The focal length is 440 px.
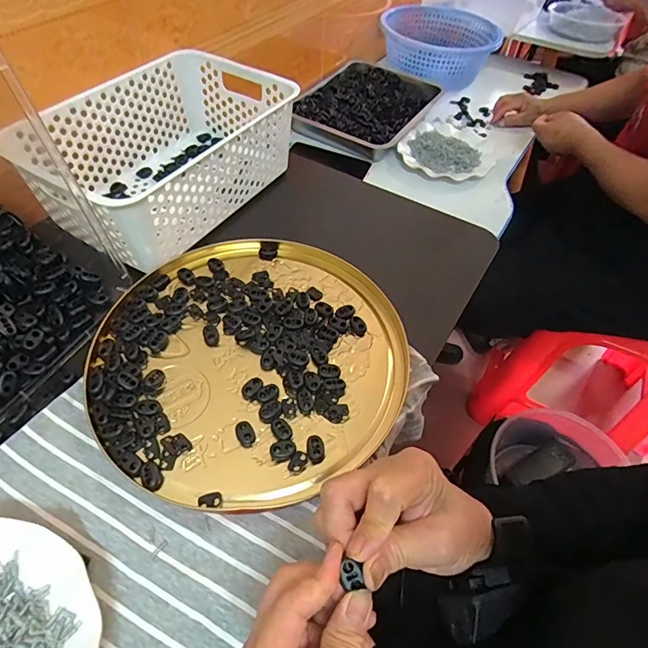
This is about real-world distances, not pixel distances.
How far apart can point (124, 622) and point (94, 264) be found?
1.125 ft

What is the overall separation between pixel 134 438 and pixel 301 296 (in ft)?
0.699

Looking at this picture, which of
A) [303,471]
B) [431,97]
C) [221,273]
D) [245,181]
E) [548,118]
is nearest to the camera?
[303,471]

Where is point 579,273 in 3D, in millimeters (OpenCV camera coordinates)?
(446, -88, 768)

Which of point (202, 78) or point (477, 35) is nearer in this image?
point (202, 78)

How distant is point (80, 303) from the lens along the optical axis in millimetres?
446

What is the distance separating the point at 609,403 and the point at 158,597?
4.892ft

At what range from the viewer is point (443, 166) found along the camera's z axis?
838 millimetres

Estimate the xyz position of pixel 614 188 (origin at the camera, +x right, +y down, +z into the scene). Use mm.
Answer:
(476, -223, 719)

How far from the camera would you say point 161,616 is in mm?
301

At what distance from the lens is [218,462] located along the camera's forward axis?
1.201ft

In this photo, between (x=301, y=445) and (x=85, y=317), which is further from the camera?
(x=85, y=317)

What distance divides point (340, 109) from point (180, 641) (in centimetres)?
89.1

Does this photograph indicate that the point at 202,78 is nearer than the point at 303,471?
No

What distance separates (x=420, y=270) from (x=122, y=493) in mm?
467

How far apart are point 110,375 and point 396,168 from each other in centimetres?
64.0

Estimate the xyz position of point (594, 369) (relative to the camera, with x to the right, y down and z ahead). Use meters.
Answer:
(0.858, 0.144, 1.396)

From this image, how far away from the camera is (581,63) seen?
1145 millimetres

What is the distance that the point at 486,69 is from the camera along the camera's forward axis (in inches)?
42.29

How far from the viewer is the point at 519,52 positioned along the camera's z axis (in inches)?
47.10

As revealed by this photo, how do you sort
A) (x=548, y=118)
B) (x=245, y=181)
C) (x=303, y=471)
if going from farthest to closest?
(x=548, y=118), (x=245, y=181), (x=303, y=471)

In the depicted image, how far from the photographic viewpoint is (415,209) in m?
0.609

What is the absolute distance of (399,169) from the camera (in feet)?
2.722
